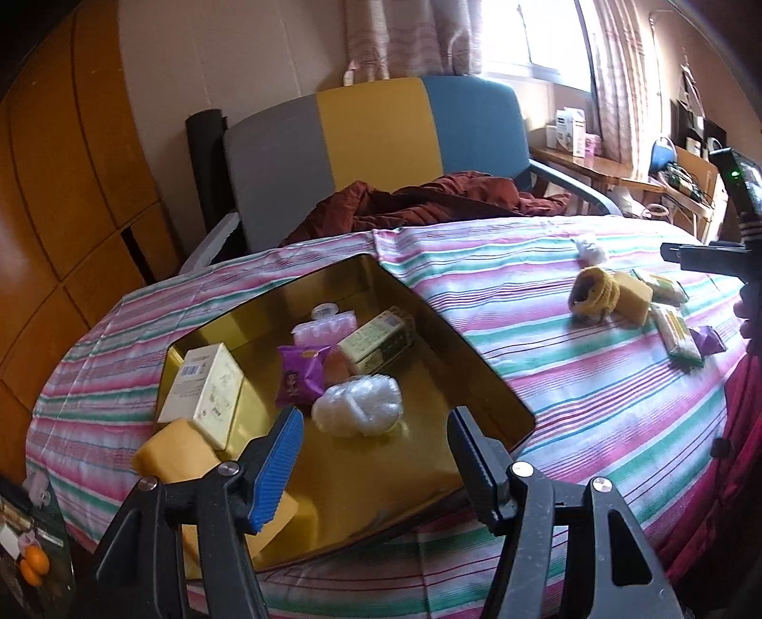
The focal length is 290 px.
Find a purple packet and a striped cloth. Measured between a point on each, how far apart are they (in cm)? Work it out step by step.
Purple packet: at (303, 385), depth ≈ 24.7 cm
Striped cloth: at (617, 411), depth ≈ 19.1 cm
Offset in the image plane ≈ 28.3 cm
Depth offset = 24.7 - 19.1 = 5.6 cm
Total distance = √(offset in the image plane² + depth offset²) = √(28.3² + 5.6²) = 28.8 cm
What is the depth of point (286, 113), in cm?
79.2
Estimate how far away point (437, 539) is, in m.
0.159
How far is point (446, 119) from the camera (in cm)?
80.7
